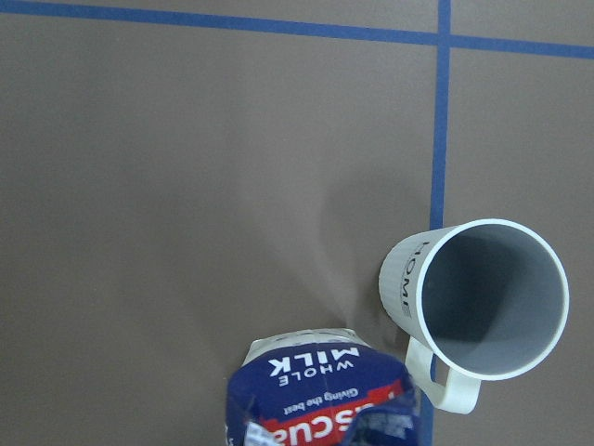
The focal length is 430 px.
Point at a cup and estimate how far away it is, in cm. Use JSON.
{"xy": [477, 290], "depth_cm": 30.9}
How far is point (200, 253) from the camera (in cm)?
31.1
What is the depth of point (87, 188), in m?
0.31
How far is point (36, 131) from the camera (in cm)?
30.9
